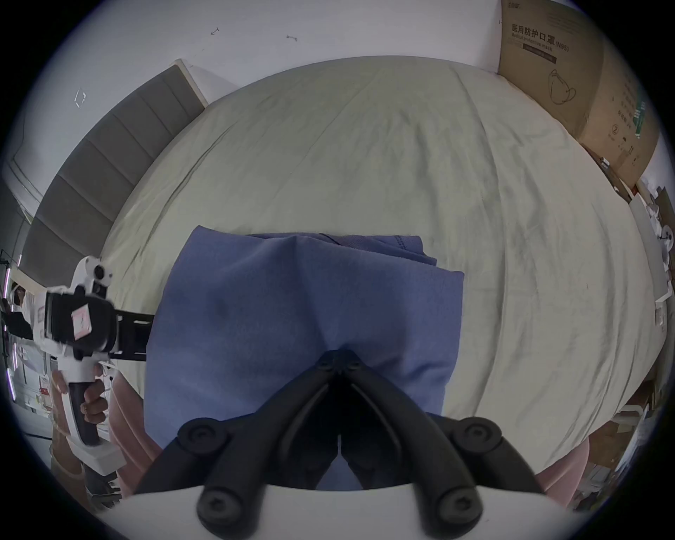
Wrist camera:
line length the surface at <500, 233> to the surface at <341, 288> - 5.7 inches
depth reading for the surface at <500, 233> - 5.2 inches
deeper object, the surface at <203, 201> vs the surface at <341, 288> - the surface at <203, 201>
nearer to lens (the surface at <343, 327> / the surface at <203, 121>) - the surface at <343, 327>
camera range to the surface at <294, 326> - 5.2 inches
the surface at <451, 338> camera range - 4.4 inches
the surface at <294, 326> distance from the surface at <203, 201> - 9.1 inches
